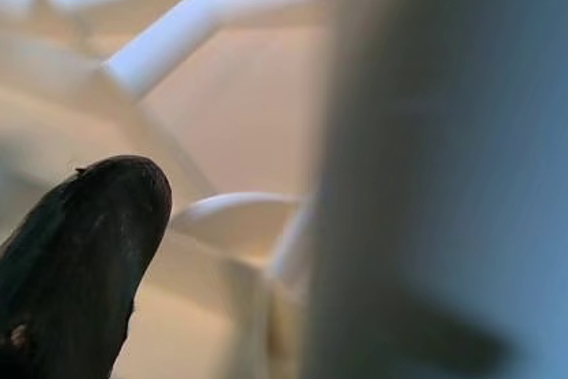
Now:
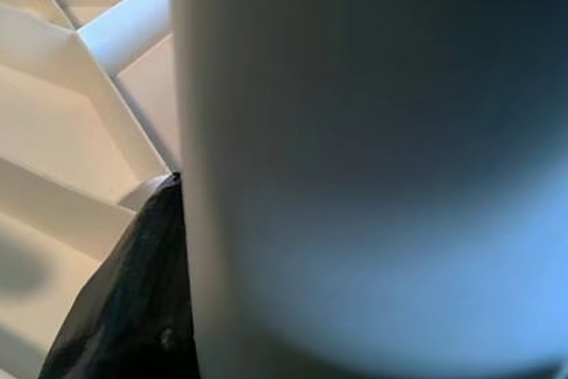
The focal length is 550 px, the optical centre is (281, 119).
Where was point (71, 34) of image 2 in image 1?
[98, 66]
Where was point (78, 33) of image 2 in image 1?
[105, 64]
